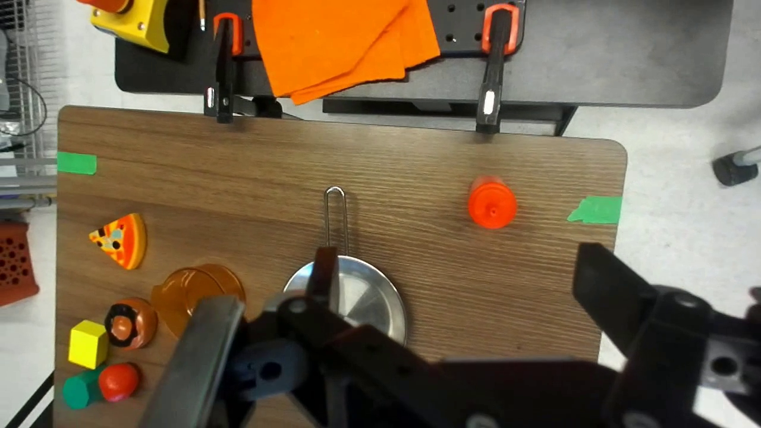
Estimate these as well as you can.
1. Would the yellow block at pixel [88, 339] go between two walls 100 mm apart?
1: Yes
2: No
1
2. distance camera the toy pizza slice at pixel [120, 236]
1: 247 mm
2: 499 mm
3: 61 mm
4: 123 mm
2
